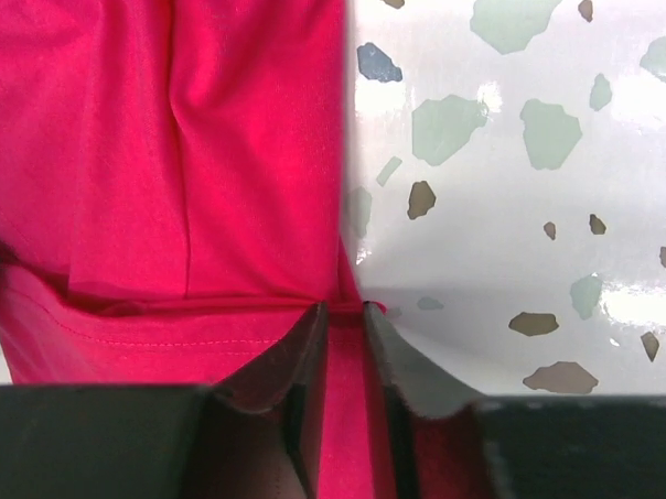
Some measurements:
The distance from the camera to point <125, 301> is 7.1 in.
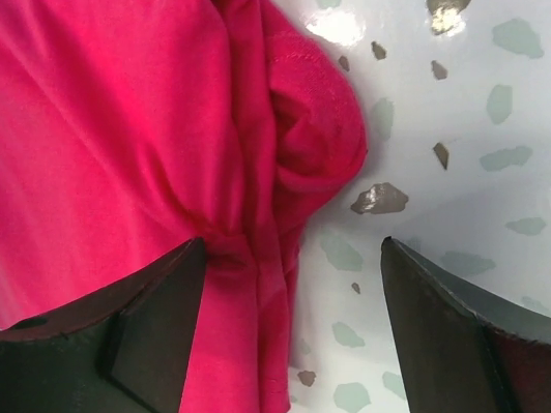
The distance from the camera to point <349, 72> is 5.2 in.
